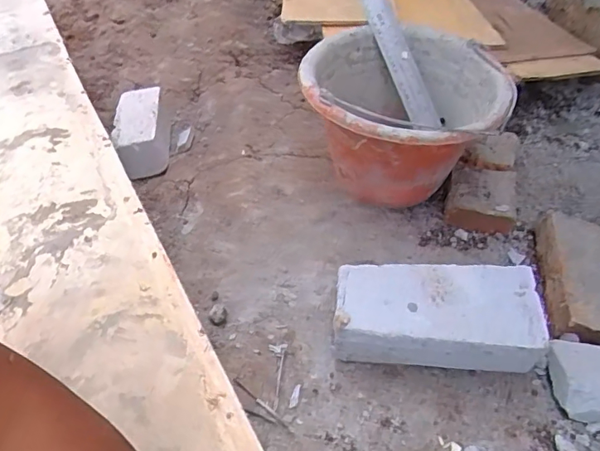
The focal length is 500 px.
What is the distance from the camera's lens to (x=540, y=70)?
81.6 cm

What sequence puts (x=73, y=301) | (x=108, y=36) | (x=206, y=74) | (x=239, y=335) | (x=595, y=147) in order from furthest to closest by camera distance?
(x=108, y=36) → (x=206, y=74) → (x=595, y=147) → (x=239, y=335) → (x=73, y=301)

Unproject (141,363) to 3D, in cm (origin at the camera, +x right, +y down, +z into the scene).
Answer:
(-15.0, 13.1, 47.3)

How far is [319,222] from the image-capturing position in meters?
0.67

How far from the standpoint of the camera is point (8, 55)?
1041 mm

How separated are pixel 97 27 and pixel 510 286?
1.25 metres

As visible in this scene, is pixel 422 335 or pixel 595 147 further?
pixel 595 147

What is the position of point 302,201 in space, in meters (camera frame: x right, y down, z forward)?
(0.004, -0.033, 0.694)

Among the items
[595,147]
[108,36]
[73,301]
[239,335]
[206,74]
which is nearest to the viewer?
[73,301]

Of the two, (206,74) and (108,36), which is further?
(108,36)

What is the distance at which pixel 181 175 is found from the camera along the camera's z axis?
0.82 metres

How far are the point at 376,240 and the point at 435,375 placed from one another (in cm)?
18.2

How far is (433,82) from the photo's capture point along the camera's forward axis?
0.69 meters

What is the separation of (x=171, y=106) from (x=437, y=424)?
78.5 cm

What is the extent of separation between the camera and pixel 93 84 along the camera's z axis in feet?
3.56

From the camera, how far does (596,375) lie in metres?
0.49

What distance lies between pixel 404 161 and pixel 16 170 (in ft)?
1.75

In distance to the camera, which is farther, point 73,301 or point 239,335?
point 239,335

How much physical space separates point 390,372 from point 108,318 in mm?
299

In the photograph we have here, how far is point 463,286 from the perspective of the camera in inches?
19.84

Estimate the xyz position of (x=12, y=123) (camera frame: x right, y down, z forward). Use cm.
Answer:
(-47.1, -16.6, 81.9)

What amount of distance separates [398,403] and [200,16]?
1.10 m

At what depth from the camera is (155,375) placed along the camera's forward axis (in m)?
0.46
